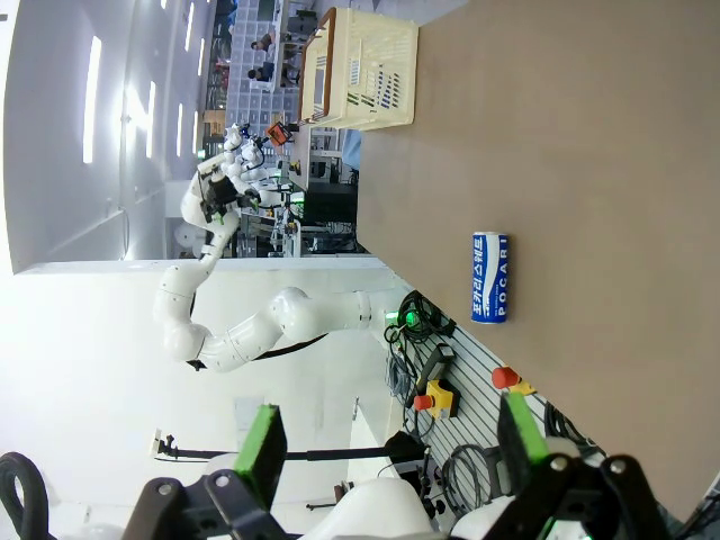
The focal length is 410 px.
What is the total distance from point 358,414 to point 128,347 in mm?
1278

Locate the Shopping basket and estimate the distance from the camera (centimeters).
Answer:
[361,57], 78.8 centimeters

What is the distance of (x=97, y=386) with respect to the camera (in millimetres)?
1829

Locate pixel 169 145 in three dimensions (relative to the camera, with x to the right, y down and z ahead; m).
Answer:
(-2.928, -2.042, 5.525)

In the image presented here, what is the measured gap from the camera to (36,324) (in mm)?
1681

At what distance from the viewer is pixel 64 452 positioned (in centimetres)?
185.6

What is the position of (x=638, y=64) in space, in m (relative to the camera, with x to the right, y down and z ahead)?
(0.295, -0.228, 0.317)

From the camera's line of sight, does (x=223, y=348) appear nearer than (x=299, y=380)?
Yes

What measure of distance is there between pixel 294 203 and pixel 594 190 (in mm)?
2636

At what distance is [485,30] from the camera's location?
576 mm

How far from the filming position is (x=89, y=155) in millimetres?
2792

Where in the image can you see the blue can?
(491, 279)

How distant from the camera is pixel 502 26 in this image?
533mm

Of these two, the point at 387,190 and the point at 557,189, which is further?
the point at 387,190

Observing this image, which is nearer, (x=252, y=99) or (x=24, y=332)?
(x=24, y=332)

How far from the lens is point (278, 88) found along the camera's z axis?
5311 mm

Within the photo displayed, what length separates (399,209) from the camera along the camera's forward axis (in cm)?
97.3

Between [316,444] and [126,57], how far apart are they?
4.21 metres

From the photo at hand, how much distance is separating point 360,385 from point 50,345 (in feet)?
5.75
